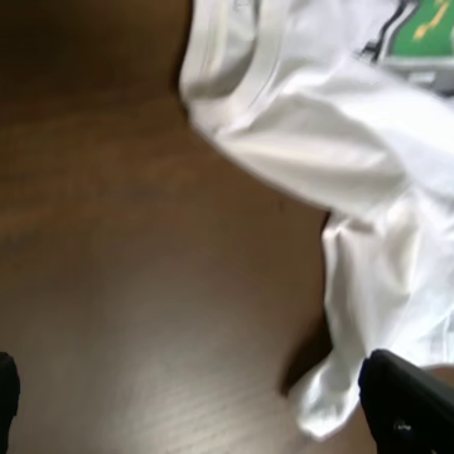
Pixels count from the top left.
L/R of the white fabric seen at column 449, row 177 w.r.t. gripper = Right.
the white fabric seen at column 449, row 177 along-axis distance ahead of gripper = 0.22 m.
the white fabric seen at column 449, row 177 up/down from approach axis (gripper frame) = 0.03 m down.
